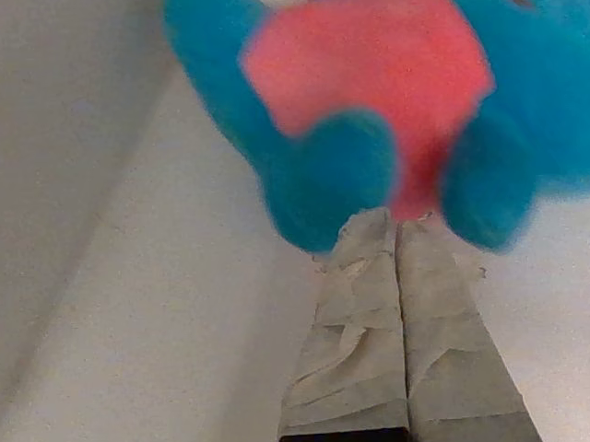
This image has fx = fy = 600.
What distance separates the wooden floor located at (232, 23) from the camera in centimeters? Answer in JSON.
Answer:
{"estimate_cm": null}
Point to a red belly. Answer in JSON.
Answer:
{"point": [477, 74]}
